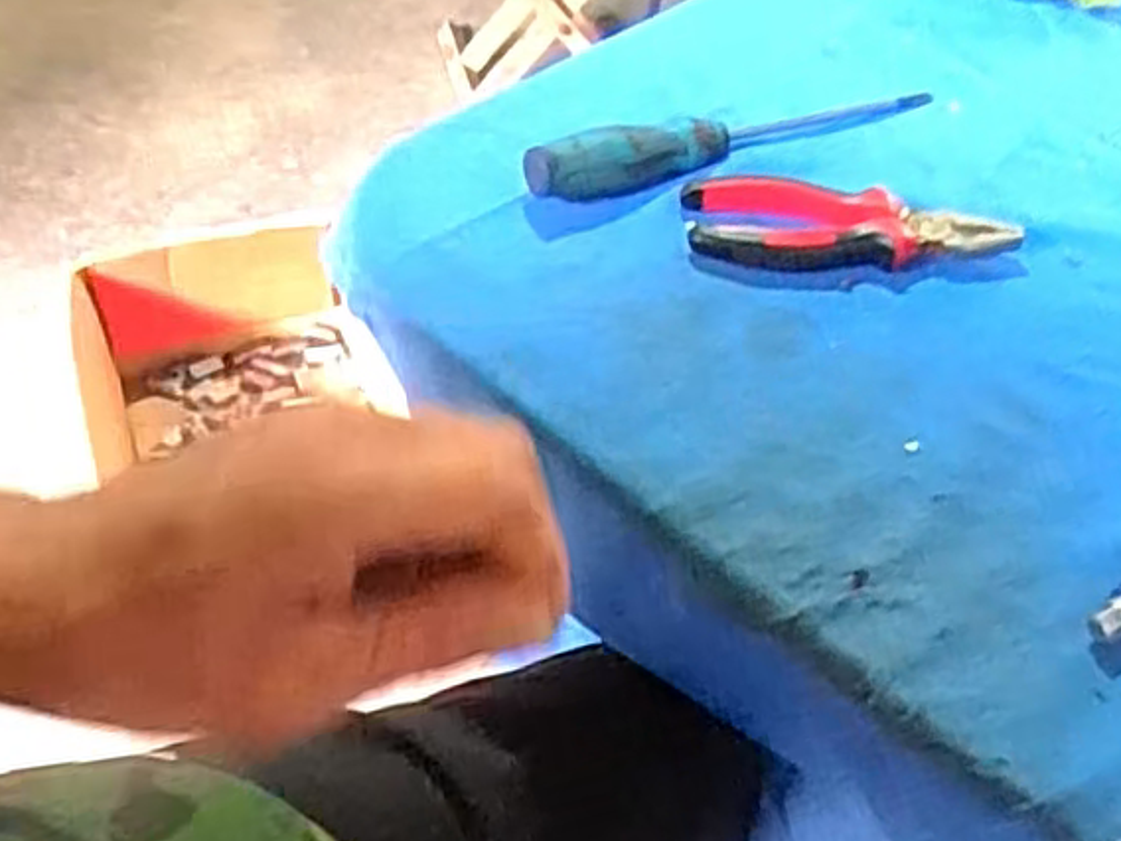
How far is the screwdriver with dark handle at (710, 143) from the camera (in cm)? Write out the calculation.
Edge pixels: (522, 166), (932, 97)
True size across the view ≈ 21.6 cm
Size in pixels = √((932 - 522)² + (166 - 97)²) = 416 px
Focal length ≈ 1170 px
Distance = focal length · true size / size in pixels = 1170 · 21.6 / 416 = 60.8 cm
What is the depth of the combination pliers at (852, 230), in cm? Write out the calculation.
Edge pixels: (681, 207), (1023, 241)
True size across the view ≈ 16.6 cm
Size in pixels = √((1023 - 681)² + (241 - 207)²) = 344 px
Distance = focal length · true size / size in pixels = 1170 · 16.6 / 344 = 56.5 cm
